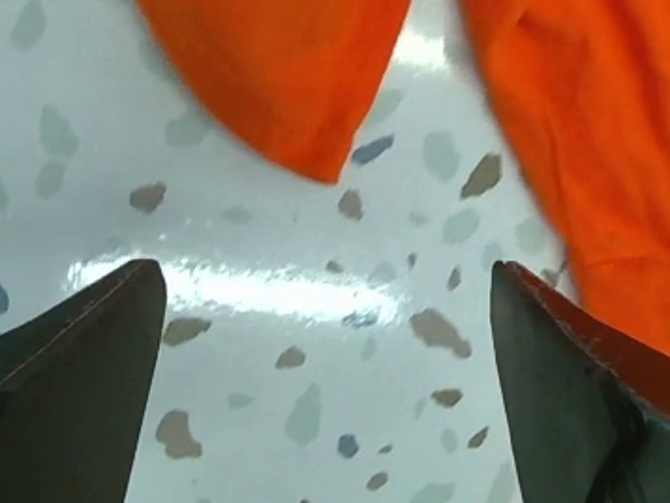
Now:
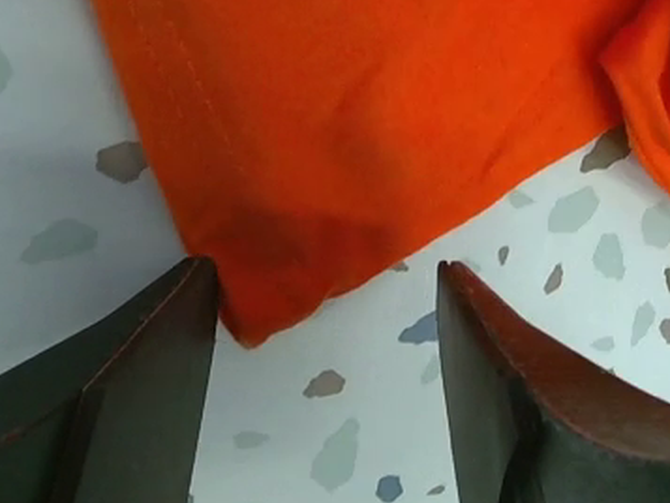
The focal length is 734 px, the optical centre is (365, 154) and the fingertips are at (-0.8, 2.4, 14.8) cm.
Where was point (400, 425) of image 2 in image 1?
[351, 391]
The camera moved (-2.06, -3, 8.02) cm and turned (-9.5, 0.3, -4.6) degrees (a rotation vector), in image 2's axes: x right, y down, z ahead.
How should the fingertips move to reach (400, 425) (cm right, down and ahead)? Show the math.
Same point in image 1: (351, 391)
Lens distortion: small
Corrected for the turn = (351, 391) rotated by (9.5, -0.3, 4.6) degrees = (334, 261)
Disparity in y = 261 - 425 = -164 px
Pixels from centre = 261 - 154 = 107 px
Depth = (focal length * move down - pixels from centre * move ahead) / disparity = (734 * (-3) - 107 * 8.02) / (-164) = (-2202 - 858.14) / (-164) = -3060.14 / (-164) = 18.7 cm
Right of the camera = (x - centre x) * depth / focal length = (400 - 365) * 18.7 / 734 = 0.9 cm
Down from the camera = (y - centre y) * depth / focal length = (425 - 154) * 18.7 / 734 = 6.9 cm
From the fingertips = (right, down, depth) - fingertips = (0.9, 6.9, 18.7) - (-0.8, 2.4, 14.8) = (1.7, 4.5, 3.9) cm
Between the fingers? no
